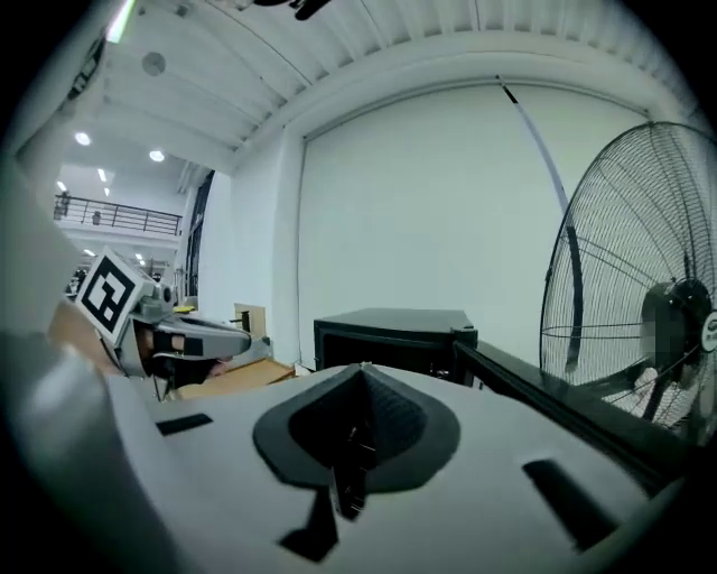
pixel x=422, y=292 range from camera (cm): 83.1
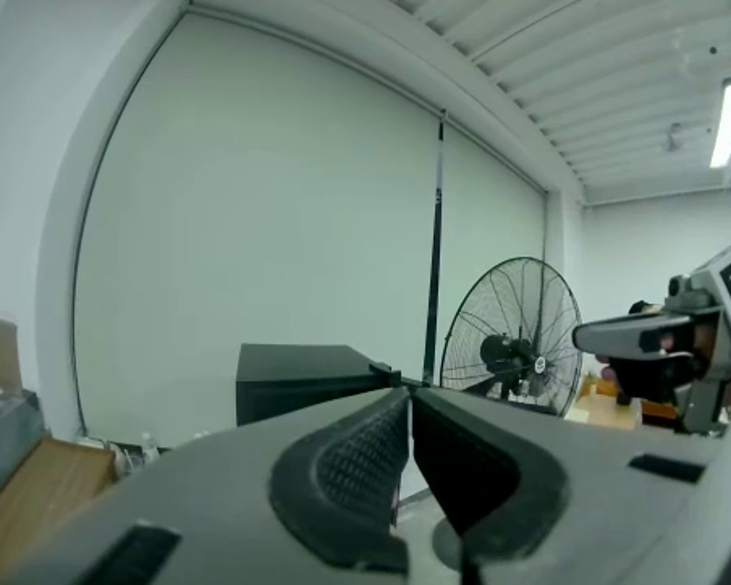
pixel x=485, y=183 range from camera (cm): 164.2
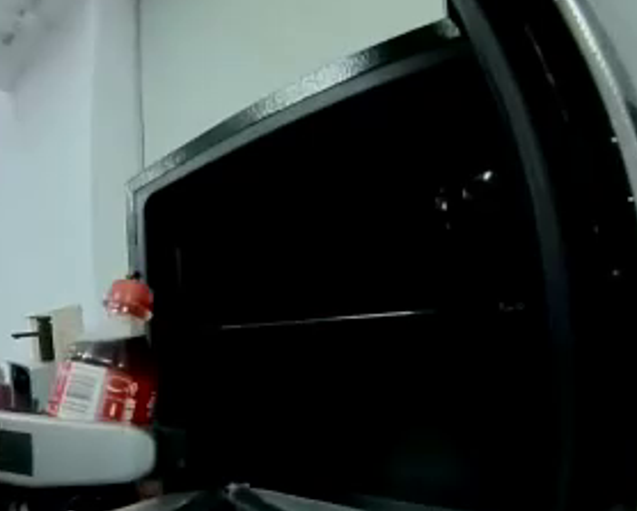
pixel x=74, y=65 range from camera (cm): 121.4
